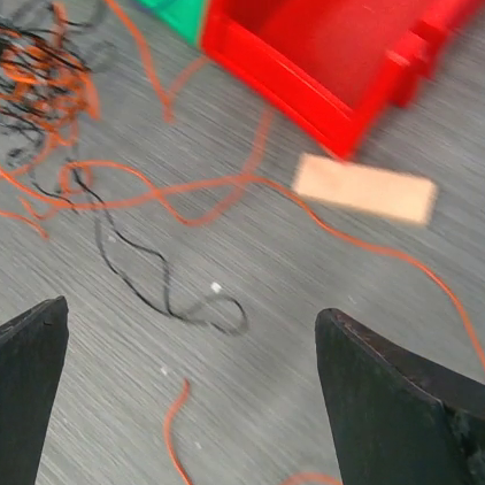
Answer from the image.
1. Taking the red bin at pixel (x=333, y=44) as the starting point, is the small wooden block at pixel (x=380, y=192) up or down in the frame?
Down
2. Is the small wooden block at pixel (x=380, y=192) over 10 millimeters across? True or false?
True
3. Please say which way the small wooden block at pixel (x=380, y=192) must be moved horizontally for it to be centred in this photo.
Left
4. Holding the camera still, in which sideways direction must the red bin at pixel (x=333, y=44) be moved to be centred in the image?
Left
